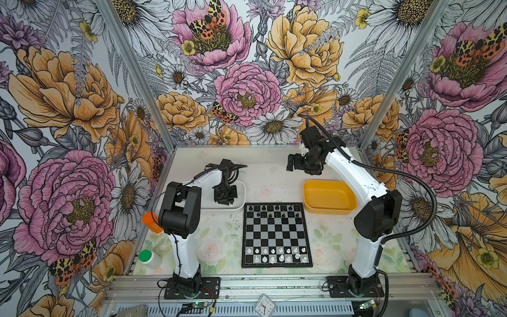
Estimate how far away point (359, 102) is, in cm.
106.9
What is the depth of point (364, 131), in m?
1.22
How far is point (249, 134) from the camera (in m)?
1.23
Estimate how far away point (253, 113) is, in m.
1.11
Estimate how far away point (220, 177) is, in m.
0.72
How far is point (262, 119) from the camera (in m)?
1.15
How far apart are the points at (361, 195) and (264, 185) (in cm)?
58.3
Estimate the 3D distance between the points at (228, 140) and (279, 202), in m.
0.53
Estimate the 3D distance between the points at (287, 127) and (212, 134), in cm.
45.4
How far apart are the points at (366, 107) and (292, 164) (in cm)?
62.1
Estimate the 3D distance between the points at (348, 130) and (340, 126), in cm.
6.3
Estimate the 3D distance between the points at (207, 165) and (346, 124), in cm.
85.9
